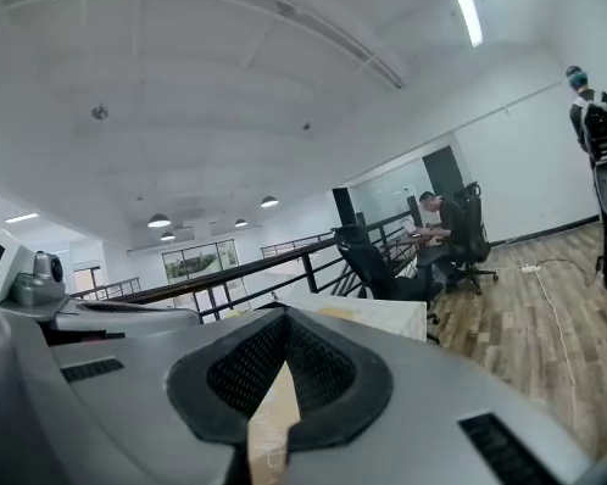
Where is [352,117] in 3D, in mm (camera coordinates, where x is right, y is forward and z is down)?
(1272, 3862, -3005)

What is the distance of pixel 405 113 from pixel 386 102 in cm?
49.1

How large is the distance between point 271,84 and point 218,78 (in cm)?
89.1

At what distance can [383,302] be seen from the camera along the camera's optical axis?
0.799 m

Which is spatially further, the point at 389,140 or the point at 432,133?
the point at 389,140

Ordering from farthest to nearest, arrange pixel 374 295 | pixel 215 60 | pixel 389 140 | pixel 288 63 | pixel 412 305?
1. pixel 389 140
2. pixel 288 63
3. pixel 215 60
4. pixel 374 295
5. pixel 412 305

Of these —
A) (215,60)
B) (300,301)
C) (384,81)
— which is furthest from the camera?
(384,81)

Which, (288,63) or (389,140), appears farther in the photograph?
(389,140)

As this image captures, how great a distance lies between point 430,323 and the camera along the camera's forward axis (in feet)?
5.254

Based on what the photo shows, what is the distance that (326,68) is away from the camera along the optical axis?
7.643 feet

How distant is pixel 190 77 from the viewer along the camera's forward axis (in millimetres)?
1733

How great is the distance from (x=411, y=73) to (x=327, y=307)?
169.66 inches

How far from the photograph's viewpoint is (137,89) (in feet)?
4.800

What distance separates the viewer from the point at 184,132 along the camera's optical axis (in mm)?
2701

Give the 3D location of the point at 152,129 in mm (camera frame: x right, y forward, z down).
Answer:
(-2676, 2291, -1975)

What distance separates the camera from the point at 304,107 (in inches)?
125.98

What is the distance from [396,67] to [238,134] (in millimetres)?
3399

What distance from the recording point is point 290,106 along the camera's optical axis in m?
3.073

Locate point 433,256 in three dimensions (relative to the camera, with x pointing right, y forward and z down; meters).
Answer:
(0.982, 1.271, 0.123)

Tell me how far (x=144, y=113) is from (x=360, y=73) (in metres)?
3.881

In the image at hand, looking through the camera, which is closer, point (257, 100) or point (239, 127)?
point (257, 100)

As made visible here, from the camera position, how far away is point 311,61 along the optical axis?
6.977 feet

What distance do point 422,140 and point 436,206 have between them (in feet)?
6.743
